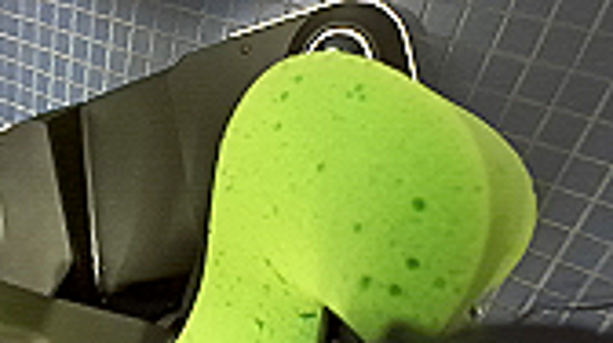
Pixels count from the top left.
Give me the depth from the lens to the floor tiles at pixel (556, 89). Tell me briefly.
Around 17.4 inches.
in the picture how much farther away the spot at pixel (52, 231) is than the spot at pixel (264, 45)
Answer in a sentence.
The gap is 4.5 inches.
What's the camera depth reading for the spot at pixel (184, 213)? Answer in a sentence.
The depth is 14.3 inches.
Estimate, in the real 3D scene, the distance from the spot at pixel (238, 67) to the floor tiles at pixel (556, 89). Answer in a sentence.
They're about 17.3 inches apart.
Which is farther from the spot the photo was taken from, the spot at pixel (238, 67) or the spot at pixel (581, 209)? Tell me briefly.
Looks like the spot at pixel (581, 209).
